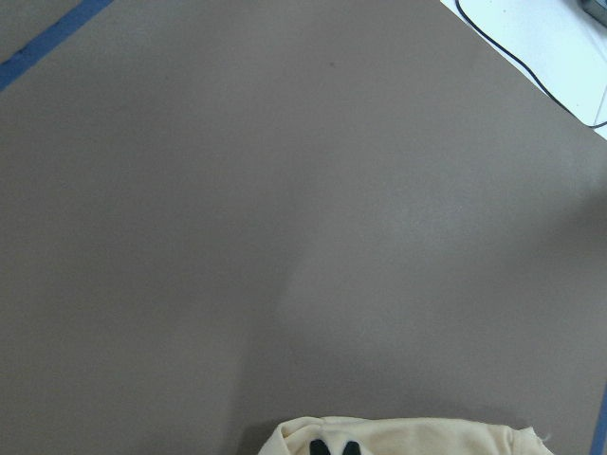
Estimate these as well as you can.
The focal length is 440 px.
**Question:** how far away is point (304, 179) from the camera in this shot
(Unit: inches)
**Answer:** 10.1 in.

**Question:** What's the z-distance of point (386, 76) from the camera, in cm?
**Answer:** 29.9 cm.

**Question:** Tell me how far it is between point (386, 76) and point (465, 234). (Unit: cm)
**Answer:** 11.8 cm.

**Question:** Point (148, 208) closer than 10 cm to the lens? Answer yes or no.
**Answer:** No.

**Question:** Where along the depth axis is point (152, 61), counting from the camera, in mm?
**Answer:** 242 mm.

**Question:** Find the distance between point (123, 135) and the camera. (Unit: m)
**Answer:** 0.226 m.

